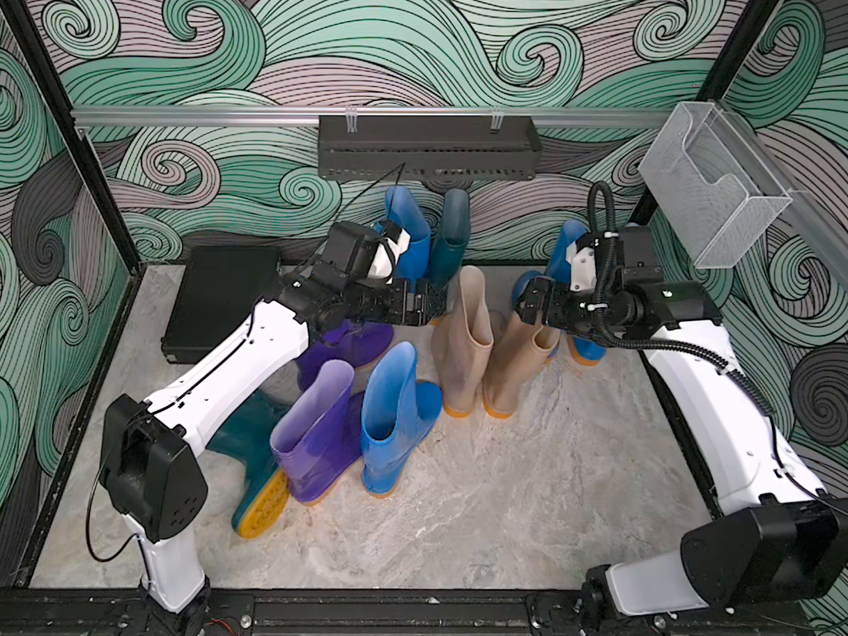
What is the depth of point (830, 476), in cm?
72.3
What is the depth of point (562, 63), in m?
0.914
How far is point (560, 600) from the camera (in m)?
0.777
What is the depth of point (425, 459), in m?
0.916
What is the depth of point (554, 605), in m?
0.766
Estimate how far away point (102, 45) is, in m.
0.888
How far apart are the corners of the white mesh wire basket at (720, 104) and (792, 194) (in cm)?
23.2
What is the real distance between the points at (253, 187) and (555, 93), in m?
0.639
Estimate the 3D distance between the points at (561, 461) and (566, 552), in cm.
15.7
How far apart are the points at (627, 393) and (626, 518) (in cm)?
25.6
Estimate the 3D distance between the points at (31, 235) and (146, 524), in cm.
64.5
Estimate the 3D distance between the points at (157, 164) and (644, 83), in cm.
97.1
